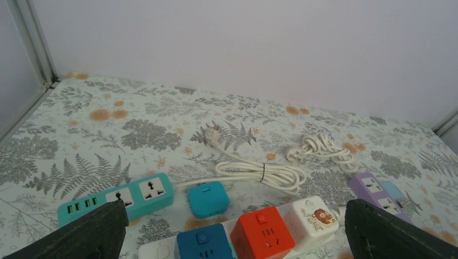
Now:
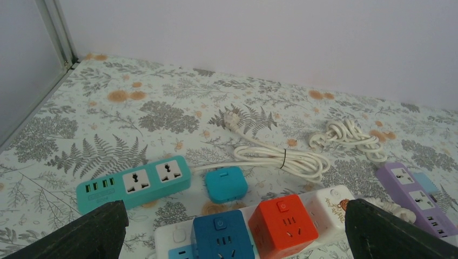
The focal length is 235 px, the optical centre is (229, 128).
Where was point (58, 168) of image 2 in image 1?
[37, 190]
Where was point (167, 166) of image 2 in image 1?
[150, 183]
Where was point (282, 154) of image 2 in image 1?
[261, 168]
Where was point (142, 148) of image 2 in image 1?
[125, 166]
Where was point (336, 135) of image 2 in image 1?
[311, 148]
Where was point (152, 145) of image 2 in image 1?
[134, 163]
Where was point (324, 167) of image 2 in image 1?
[301, 179]
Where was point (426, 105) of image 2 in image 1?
[392, 118]
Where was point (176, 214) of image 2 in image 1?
[159, 231]
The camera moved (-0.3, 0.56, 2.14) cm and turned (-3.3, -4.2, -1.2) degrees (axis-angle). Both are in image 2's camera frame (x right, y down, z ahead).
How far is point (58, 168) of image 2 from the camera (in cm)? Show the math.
Same point in image 1: (37, 190)
Lens distortion: small
Without the rotation = (37, 190) rotated by (3.3, 4.2, 1.2) degrees = (65, 169)
Parallax in x = 65 - 58 = 7 px, too small to triangulate
Estimated depth ~ 36.9 cm
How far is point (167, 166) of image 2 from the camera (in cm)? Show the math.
Same point in image 1: (150, 183)
Lens distortion: small
Without the rotation = (150, 183) rotated by (3.3, 4.2, 1.2) degrees = (169, 166)
Parallax in x = 169 - 167 = 2 px, too small to triangulate
Estimated depth ~ 37.6 cm
